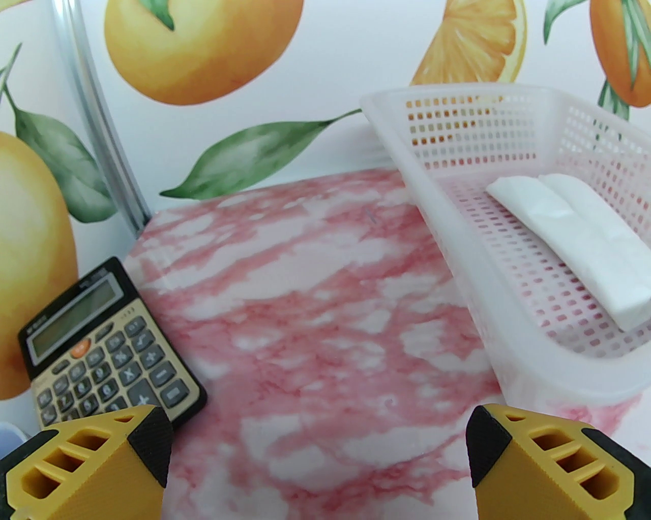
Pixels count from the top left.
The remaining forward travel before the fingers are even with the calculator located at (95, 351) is 11.0 cm.
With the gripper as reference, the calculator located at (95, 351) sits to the left.
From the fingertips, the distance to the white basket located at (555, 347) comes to 7.8 cm.
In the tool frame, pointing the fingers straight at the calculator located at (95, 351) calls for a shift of 16.5 cm left and 8.1 cm down.
